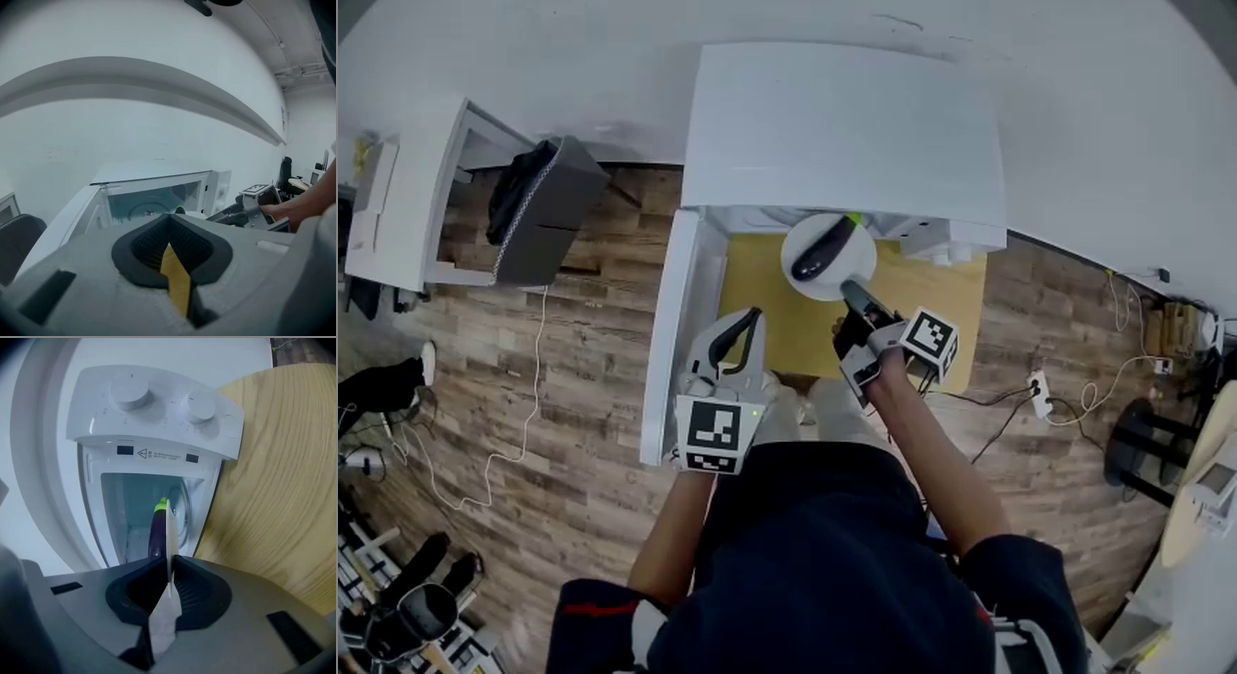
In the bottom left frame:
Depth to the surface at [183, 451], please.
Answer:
It's 14.4 centimeters away.
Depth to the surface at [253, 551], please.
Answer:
It's 12.6 centimeters away.
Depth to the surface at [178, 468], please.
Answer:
It's 15.5 centimeters away.
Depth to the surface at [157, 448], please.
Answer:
It's 13.2 centimeters away.
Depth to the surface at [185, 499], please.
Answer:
It's 24.3 centimeters away.
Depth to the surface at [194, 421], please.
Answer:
It's 9.7 centimeters away.
